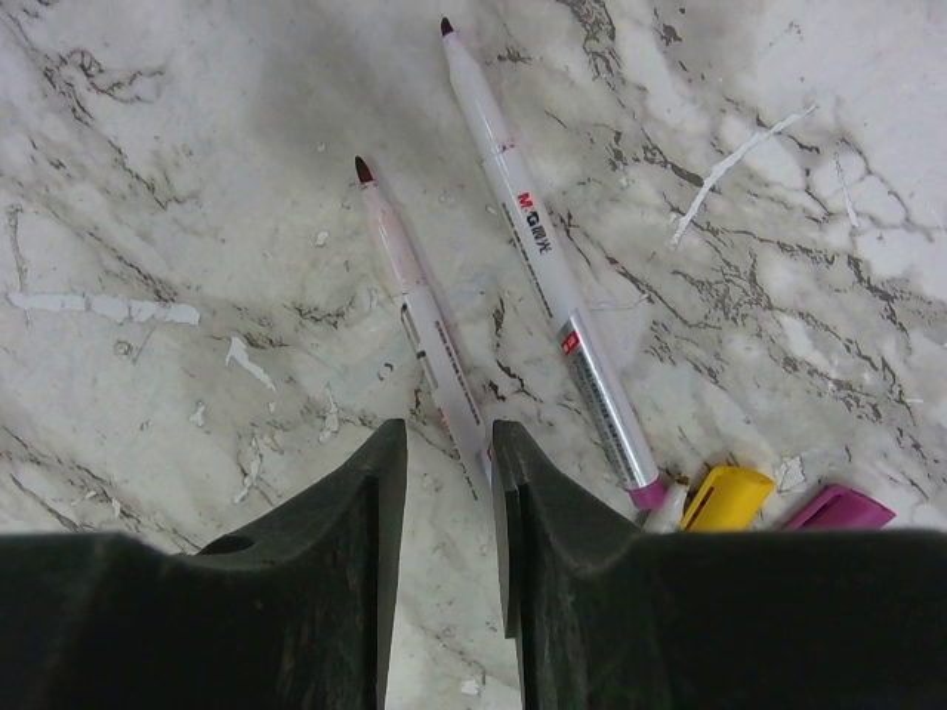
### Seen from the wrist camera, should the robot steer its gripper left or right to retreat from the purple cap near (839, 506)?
left

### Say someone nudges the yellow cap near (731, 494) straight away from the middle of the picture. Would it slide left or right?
right

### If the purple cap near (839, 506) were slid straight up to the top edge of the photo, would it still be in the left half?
no

